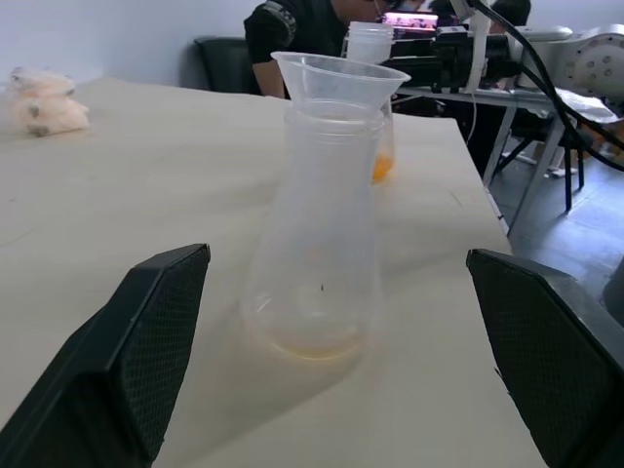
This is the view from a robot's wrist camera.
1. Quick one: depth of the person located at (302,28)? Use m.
0.882 m or so.
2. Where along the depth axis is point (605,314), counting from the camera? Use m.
I'd say 0.064 m.
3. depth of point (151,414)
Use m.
Around 0.066 m.
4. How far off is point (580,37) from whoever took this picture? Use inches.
12.4 in from the camera.
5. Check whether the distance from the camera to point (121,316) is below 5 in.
yes
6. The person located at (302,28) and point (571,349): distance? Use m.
About 0.959 m.
